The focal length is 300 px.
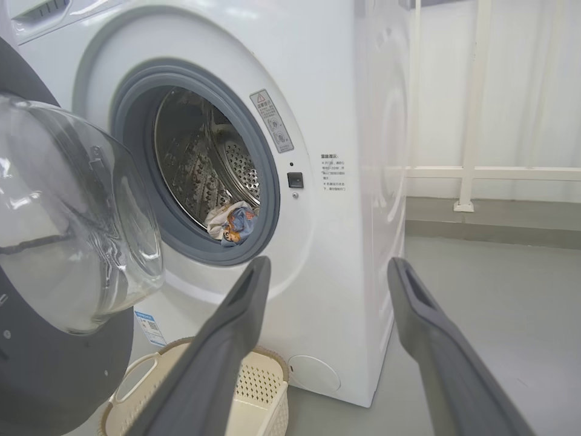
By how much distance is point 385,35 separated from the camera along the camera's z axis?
42.4cm

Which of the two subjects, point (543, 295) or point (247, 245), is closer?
point (247, 245)

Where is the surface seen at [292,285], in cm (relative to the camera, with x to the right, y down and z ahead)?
(0.1, 11.4, 49.5)

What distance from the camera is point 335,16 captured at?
31.4 centimetres

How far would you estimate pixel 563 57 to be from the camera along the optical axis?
0.973 m

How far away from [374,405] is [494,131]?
116.2cm

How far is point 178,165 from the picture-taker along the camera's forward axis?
2.721 feet

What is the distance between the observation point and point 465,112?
46.27 inches

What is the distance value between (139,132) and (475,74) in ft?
3.652

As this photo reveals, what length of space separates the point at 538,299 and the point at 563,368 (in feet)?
0.850

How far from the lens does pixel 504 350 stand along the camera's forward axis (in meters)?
0.633

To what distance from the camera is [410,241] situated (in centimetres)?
119.4

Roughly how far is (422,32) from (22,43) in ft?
4.018

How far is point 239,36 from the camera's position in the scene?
14.58 inches

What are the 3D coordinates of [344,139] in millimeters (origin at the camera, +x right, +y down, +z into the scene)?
(64, -93, 358)

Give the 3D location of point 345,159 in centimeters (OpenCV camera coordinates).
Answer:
(6.7, -7.1, 36.7)

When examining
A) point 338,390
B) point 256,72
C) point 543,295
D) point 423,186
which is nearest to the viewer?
point 256,72

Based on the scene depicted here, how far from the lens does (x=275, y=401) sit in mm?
462

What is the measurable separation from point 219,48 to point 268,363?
527 mm

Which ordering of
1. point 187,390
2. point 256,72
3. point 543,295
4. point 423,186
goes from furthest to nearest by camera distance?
point 423,186
point 543,295
point 256,72
point 187,390

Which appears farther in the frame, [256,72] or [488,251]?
[488,251]

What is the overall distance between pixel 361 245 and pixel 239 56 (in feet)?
0.950
